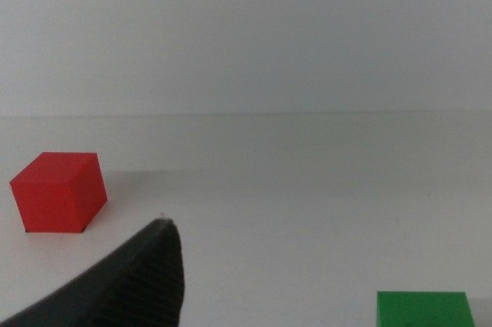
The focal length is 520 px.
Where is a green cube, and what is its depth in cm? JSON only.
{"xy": [408, 309], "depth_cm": 28.6}
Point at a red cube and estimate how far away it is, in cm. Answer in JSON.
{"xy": [57, 187], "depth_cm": 42.9}
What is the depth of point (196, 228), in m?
0.436
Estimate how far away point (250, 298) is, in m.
0.366
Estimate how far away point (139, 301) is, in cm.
9.2
